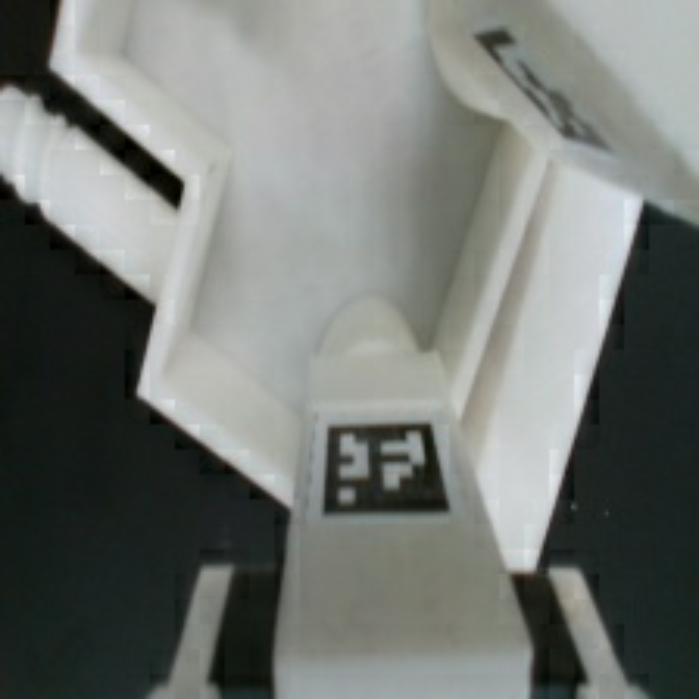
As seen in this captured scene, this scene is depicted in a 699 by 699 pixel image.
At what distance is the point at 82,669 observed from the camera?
0.518 ft

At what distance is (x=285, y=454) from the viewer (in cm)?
12.6

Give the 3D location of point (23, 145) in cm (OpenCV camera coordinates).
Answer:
(-7.8, -2.6, 11.7)

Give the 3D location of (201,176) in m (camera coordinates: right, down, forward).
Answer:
(-0.034, -0.021, 0.110)

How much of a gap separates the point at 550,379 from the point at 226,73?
3.68 inches

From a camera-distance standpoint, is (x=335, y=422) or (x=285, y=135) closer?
(x=335, y=422)

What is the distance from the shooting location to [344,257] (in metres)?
0.139

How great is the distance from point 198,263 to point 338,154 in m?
0.041

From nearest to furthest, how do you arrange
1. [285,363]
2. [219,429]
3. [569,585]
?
[569,585], [219,429], [285,363]

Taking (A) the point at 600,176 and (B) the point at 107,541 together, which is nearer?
(A) the point at 600,176

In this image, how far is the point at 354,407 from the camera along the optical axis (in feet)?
0.289

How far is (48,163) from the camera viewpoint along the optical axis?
0.118 m

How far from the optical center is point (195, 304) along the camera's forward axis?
13.9cm

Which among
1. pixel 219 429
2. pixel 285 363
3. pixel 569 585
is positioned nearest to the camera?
pixel 569 585

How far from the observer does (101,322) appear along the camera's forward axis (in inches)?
5.54

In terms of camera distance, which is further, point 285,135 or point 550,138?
point 285,135

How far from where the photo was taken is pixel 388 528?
0.225 ft

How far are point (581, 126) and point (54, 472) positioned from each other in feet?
0.488

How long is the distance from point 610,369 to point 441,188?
0.061 meters

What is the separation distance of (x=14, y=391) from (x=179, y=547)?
5.3cm

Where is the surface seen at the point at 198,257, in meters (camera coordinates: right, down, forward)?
(-0.040, -0.012, 0.126)

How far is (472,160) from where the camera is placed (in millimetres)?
136

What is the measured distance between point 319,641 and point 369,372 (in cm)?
4.2
